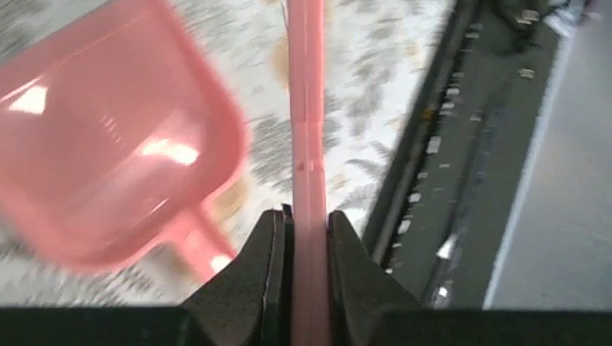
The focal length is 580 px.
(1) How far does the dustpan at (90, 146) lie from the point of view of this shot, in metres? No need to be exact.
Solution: It's about 0.33 m away.
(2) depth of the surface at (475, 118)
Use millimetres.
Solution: That's 509 mm.
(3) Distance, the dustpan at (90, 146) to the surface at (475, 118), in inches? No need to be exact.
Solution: Estimated: 13 in.
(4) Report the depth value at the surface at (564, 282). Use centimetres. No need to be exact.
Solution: Depth: 59 cm.
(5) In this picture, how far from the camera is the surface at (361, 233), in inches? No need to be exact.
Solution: It's about 18 in away.
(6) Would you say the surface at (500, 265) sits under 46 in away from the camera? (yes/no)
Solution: yes
